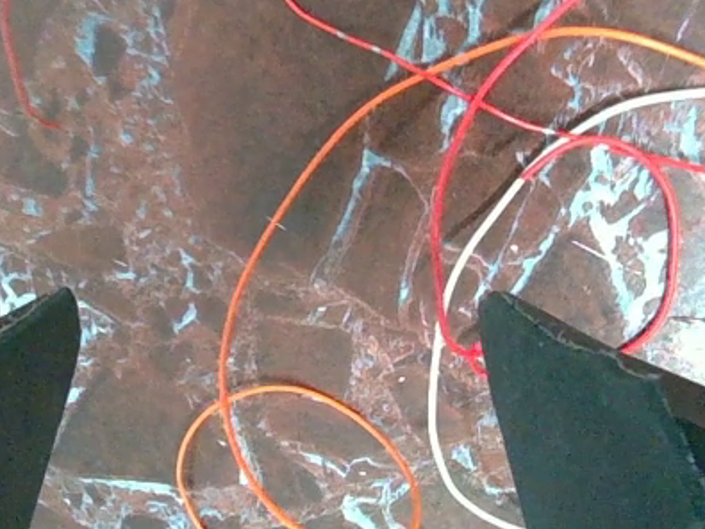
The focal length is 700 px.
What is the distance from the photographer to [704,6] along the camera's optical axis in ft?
0.56

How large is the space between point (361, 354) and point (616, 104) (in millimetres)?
108

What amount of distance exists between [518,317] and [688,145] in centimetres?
8.5

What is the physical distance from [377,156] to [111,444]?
6.59 inches

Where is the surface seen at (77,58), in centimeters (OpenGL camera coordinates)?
(-9.3, 7.0, -22.4)

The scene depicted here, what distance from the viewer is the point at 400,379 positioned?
0.761 ft

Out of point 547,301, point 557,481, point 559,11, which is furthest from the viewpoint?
point 547,301

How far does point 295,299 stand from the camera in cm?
23.3

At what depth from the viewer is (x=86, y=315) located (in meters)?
0.26

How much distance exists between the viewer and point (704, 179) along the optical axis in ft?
0.61

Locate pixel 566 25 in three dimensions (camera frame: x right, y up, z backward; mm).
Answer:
(55, 61, -181)

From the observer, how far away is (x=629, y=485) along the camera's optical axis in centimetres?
9.3

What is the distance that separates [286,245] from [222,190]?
2.8 centimetres

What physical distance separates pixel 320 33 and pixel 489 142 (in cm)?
5.8

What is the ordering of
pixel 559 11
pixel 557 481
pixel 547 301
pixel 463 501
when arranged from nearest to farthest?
pixel 557 481, pixel 559 11, pixel 547 301, pixel 463 501

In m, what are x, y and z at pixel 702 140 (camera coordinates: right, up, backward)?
(0.087, 0.031, -0.182)

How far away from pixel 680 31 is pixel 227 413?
0.617 ft

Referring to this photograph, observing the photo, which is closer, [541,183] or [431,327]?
[541,183]

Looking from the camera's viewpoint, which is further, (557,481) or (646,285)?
(646,285)

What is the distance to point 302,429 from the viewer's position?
0.25 metres

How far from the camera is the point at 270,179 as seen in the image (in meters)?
0.22

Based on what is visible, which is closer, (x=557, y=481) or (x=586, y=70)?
(x=557, y=481)

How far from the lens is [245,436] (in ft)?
0.85
